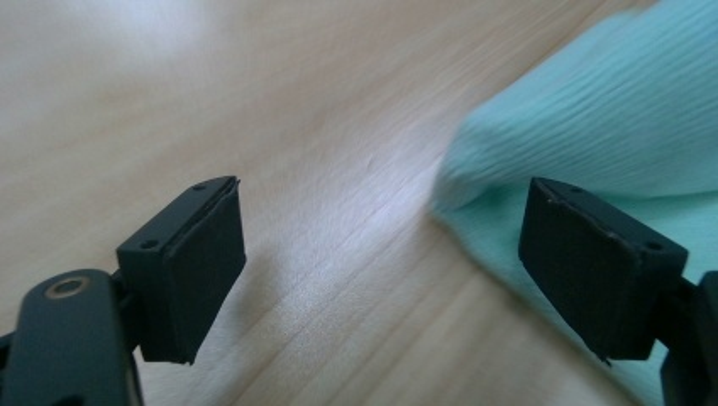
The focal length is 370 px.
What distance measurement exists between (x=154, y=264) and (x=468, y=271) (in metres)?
0.09

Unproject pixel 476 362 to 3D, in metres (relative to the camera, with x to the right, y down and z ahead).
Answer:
(0.035, 0.047, 0.108)

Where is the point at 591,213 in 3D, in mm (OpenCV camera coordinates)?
(49, 2, 78)

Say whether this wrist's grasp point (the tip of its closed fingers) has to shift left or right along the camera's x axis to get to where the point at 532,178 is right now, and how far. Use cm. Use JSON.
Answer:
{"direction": "right", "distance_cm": 4.2}

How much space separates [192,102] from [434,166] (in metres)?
0.10

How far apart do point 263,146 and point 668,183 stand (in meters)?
0.13

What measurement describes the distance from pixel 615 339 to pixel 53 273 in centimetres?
15.0

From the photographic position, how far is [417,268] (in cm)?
11.9

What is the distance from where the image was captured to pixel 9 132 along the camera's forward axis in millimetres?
133

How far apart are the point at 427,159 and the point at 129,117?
0.373ft

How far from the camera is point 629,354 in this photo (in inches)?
2.75

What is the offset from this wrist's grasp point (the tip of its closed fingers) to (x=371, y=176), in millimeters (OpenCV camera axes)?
(0, -5, 25)

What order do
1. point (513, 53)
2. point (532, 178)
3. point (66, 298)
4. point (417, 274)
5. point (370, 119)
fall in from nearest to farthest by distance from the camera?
point (66, 298)
point (532, 178)
point (417, 274)
point (370, 119)
point (513, 53)

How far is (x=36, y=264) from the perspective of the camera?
11.3 centimetres

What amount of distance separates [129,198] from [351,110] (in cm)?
8.5

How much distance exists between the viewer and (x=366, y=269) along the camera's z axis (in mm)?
118

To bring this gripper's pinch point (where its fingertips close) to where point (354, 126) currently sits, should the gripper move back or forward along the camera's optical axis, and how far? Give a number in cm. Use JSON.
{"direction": "forward", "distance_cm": 3.4}

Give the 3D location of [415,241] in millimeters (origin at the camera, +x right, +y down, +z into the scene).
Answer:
(19, 13, 123)

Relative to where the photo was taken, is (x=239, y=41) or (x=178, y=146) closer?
(x=178, y=146)

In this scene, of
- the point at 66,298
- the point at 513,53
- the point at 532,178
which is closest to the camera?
the point at 66,298

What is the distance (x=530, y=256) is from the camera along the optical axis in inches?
3.84

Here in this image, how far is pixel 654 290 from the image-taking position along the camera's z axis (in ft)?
0.21

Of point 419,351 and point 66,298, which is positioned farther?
point 419,351

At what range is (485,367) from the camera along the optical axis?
108mm

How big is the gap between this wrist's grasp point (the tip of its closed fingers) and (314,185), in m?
0.03

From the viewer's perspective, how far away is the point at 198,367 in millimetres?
104

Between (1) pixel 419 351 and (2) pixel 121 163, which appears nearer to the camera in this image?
(1) pixel 419 351
